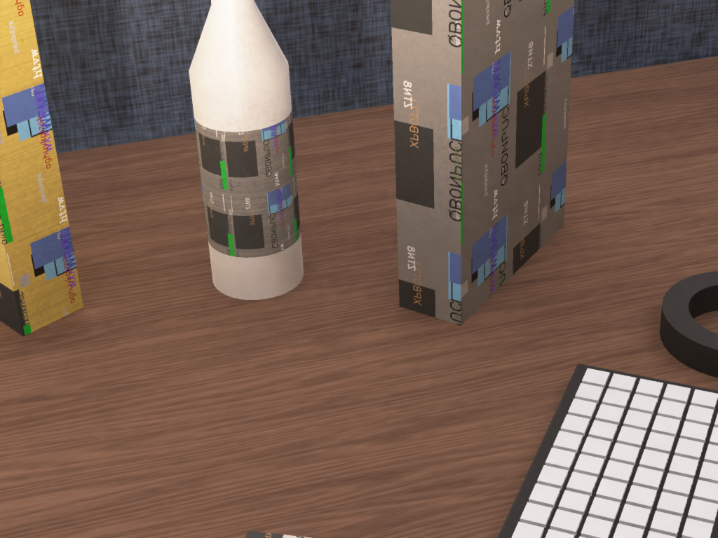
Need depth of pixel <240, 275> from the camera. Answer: 105.8 cm
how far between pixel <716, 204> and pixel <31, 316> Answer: 60.0 cm
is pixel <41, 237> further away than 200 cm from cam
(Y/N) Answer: N
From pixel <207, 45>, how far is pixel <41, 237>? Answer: 19.7 cm
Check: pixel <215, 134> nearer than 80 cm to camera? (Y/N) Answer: N
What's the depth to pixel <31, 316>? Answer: 103.3 cm
